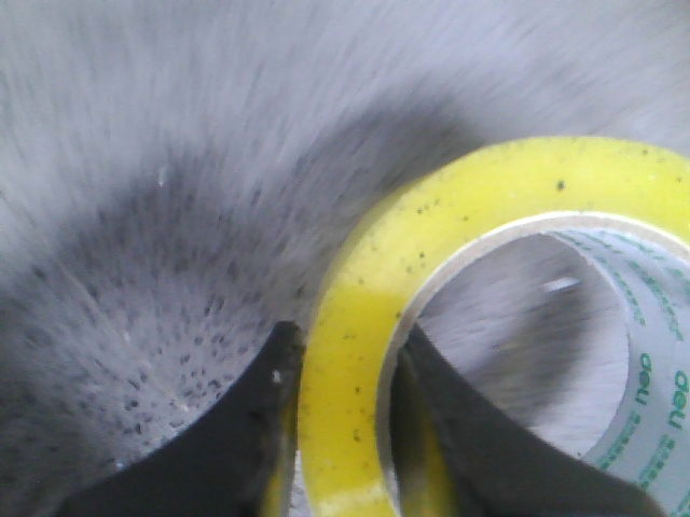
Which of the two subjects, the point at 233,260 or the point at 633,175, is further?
the point at 233,260

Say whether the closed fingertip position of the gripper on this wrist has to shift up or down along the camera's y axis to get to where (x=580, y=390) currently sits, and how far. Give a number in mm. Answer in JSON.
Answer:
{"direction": "down", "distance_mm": 24}

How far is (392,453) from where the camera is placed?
0.07 metres

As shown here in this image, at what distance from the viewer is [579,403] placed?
0.649 ft

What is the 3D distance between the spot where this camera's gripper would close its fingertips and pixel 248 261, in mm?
69

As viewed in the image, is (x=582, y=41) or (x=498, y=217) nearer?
(x=498, y=217)

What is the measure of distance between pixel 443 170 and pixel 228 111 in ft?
0.30

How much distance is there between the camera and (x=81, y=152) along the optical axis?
16.1cm

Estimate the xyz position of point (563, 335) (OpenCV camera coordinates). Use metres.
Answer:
(0.080, 0.036, 0.196)

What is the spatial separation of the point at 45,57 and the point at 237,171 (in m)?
0.06

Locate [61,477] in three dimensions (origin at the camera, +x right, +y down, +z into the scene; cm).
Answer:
(-8.5, 7.2, 16.0)

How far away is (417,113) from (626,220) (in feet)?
0.31

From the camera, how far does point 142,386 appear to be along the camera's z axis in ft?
0.54

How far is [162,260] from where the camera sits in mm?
166

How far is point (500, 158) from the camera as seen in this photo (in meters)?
0.10

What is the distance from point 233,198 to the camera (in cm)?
17.1

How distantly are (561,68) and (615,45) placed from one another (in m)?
0.02

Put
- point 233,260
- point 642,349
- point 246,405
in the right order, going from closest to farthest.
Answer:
1. point 246,405
2. point 642,349
3. point 233,260

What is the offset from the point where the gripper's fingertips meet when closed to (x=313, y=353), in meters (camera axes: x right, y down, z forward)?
(-0.006, -0.011, -0.017)

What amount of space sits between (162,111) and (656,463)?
16.7 centimetres

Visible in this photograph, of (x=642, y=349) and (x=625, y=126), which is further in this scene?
(x=625, y=126)

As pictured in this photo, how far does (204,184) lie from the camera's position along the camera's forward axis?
0.17 m

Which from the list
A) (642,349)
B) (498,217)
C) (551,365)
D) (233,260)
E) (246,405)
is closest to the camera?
(246,405)

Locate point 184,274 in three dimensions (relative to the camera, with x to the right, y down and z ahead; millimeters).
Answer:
(-51, 12, 168)

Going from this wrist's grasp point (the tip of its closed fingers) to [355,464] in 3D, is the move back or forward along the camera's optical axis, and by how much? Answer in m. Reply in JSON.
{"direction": "back", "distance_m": 0.022}

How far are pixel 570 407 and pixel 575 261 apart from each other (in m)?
0.05

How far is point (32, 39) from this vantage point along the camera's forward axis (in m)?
0.16
